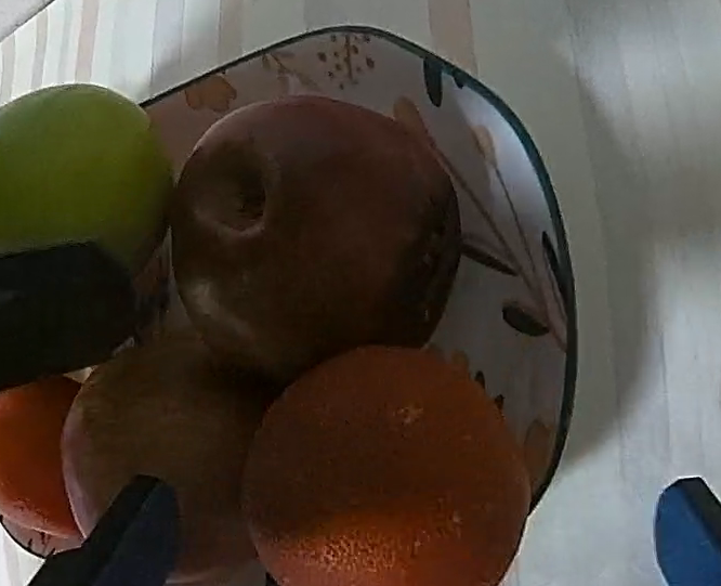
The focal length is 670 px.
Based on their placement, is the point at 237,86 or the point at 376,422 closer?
the point at 376,422

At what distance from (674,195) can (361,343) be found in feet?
0.266

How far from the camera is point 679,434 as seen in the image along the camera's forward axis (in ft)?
0.457

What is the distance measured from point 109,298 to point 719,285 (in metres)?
0.125

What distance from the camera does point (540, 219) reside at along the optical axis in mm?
133

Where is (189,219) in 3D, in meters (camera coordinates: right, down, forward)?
(-0.035, -0.015, 0.133)

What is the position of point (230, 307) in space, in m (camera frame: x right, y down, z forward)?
(-0.026, 0.003, 0.130)

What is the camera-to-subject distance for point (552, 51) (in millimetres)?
162

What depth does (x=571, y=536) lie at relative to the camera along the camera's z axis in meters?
0.151

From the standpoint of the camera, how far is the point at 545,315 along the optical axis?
0.135m

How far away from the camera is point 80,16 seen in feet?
0.933

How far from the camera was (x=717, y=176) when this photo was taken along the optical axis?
0.138 m

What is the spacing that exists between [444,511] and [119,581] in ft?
0.169

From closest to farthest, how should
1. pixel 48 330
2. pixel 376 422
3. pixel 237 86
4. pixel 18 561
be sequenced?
pixel 48 330
pixel 376 422
pixel 237 86
pixel 18 561

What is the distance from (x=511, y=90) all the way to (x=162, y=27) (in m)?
0.153

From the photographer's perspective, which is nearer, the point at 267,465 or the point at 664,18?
the point at 267,465

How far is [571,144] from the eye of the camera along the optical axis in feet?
0.518

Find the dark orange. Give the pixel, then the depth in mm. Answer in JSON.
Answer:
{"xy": [387, 486], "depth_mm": 101}

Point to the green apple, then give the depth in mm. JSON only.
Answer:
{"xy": [52, 184], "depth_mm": 121}
